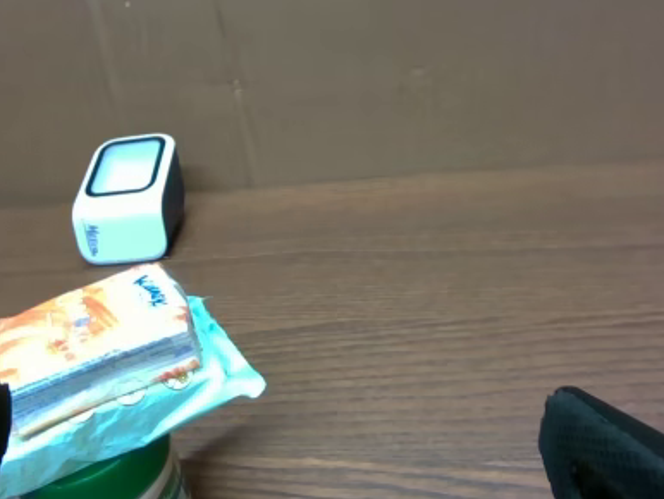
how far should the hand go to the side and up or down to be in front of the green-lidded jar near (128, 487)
The move is 6.0 cm to the left and 12.1 cm down.
